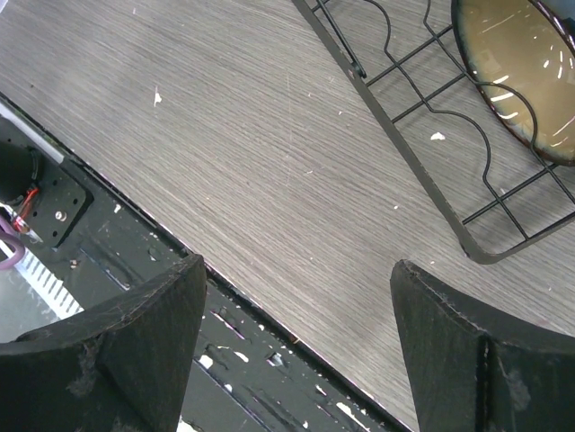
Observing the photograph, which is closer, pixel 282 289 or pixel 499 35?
pixel 499 35

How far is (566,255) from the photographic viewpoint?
250 mm

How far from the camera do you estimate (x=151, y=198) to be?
38.7 centimetres

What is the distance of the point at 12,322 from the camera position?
16.55 inches

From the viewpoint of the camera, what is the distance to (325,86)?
340 millimetres

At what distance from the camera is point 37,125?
47.3 cm

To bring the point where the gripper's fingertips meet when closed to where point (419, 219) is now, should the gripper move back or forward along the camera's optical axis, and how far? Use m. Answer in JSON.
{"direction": "forward", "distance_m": 0.141}

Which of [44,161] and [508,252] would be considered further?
[44,161]

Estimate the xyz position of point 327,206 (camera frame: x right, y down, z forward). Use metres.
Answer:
(0.033, -0.008, 0.318)

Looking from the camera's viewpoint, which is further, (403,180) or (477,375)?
(403,180)

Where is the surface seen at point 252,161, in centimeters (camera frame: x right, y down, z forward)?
(-3.1, -4.9, 35.2)

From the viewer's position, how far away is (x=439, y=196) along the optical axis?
260 millimetres

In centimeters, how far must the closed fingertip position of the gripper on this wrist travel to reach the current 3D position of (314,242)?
16.9

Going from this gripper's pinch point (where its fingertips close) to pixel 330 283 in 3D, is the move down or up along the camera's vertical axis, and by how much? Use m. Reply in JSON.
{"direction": "down", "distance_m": 0.034}

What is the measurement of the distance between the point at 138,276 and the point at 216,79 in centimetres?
20.4

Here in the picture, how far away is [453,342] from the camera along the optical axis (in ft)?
0.283

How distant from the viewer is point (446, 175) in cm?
28.8

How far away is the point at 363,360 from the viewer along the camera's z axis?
11.22 inches

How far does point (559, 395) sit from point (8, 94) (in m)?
0.619

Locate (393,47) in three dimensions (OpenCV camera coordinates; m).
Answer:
(0.088, -0.138, 0.316)

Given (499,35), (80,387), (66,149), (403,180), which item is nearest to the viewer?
(80,387)

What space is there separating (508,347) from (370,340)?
0.234 metres

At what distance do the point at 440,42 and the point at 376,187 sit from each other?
0.120 meters

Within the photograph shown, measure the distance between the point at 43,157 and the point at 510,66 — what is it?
458mm

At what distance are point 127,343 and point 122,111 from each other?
0.393 m

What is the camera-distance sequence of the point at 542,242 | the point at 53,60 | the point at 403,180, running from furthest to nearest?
the point at 53,60, the point at 403,180, the point at 542,242

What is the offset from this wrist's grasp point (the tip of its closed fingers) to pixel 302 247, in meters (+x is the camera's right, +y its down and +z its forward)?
(0.009, 0.006, 0.171)
